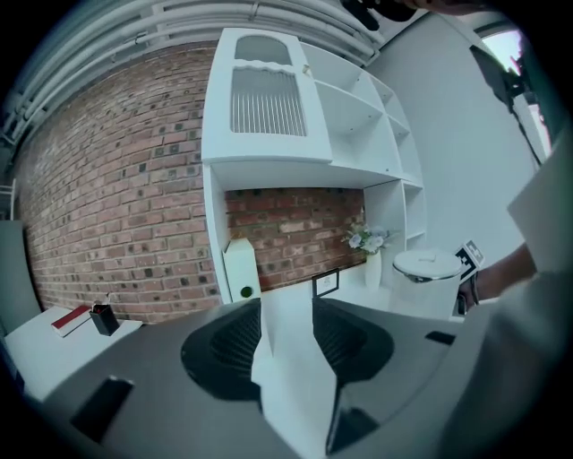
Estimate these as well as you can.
closest to cam between the spot at (258, 246) and the spot at (208, 142)?
spot at (208, 142)
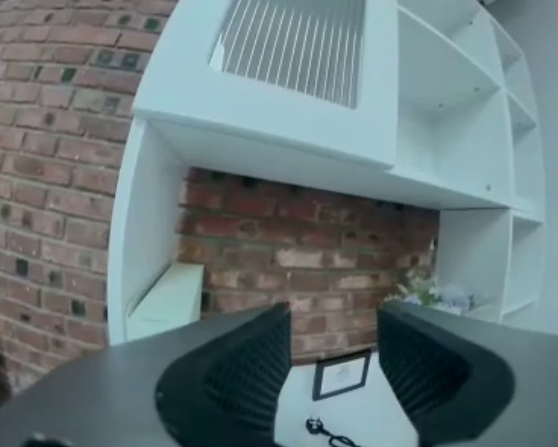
closest to cam between the spot at (249, 371) and the spot at (522, 21)?
spot at (249, 371)
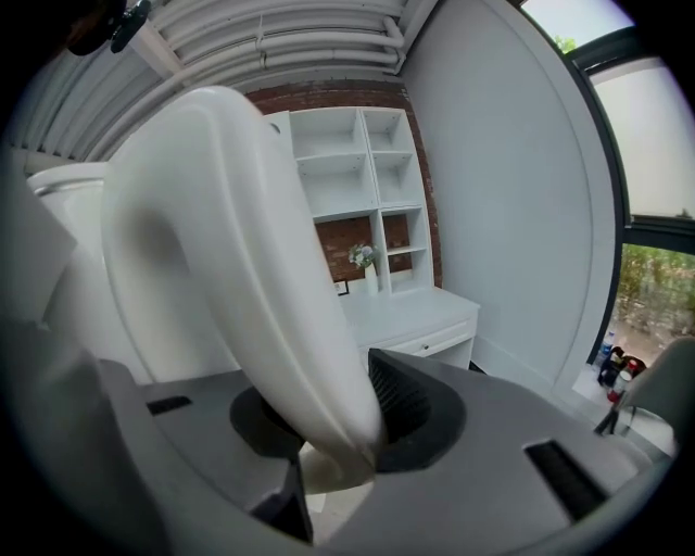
closest to cam between the handle at (251, 272) and the spot at (475, 324)?
handle at (251, 272)
